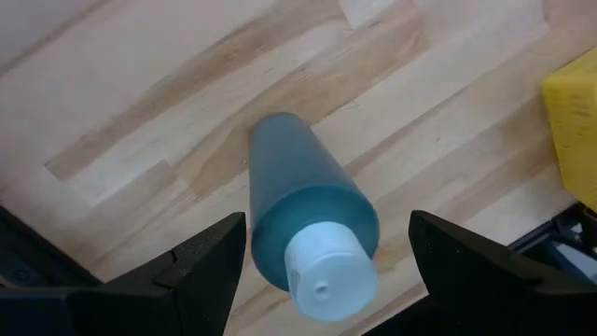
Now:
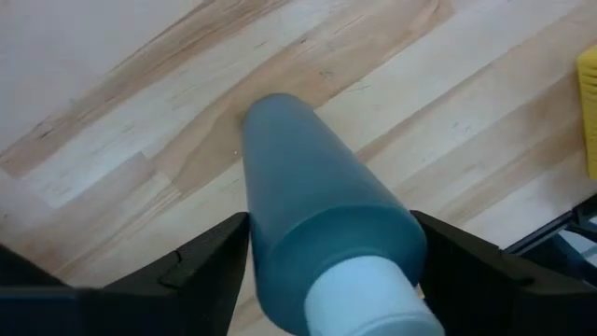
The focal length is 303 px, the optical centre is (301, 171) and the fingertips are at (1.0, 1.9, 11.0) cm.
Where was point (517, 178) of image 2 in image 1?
[496, 190]
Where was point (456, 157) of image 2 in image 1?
[440, 169]
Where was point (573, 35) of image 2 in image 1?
[535, 64]
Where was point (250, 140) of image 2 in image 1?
[257, 149]
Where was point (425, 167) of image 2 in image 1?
[412, 177]
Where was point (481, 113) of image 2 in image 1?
[459, 130]
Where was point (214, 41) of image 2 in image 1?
[230, 69]
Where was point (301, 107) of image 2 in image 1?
[299, 123]
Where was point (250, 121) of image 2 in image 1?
[256, 135]
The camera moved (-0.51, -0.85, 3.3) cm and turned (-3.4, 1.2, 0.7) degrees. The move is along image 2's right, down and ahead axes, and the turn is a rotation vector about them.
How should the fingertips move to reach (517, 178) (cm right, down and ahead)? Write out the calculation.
In image 1: (496, 190)
Lens distortion: small
Corrected for the turn = (496, 190) rotated by (3.4, -1.2, -0.7) degrees = (487, 170)
Disparity in x = 487 - 517 = -30 px
Pixels from centre = 487 - 301 = 186 px
Depth = (focal length × move right - pixels from centre × move ahead) / disparity = (303 × (-0.51) - 186 × 3.3) / (-30) = (-154.53 - 613.8) / (-30) = -768.33 / (-30) = 25.6 cm
Right of the camera ≈ 18.5 cm
Down from the camera ≈ 0.7 cm
From the fingertips = (right, down, depth) - fingertips = (18.5, 0.7, 25.6) - (1.0, 1.9, 11.0) = (17.5, -1.2, 14.6) cm
Would the fingertips close on that exact spot? no
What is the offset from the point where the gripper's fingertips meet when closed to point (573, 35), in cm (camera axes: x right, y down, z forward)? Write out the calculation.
In image 1: (535, 64)
Lens distortion: small
Corrected for the turn = (535, 64) rotated by (3.4, -1.2, -0.7) degrees = (529, 42)
Disparity in x = 529 - 573 = -44 px
Pixels from centre = 529 - 301 = 228 px
Depth = (focal length × move right - pixels from centre × move ahead) / disparity = (303 × (-0.51) - 228 × 3.3) / (-44) = (-154.53 - 752.4) / (-44) = -906.93 / (-44) = 20.6 cm
Right of the camera ≈ 18.7 cm
Down from the camera ≈ -9.4 cm
From the fingertips = (right, down, depth) - fingertips = (18.7, -9.4, 20.6) - (1.0, 1.9, 11.0) = (17.7, -11.3, 9.6) cm
Would the fingertips close on that exact spot? no
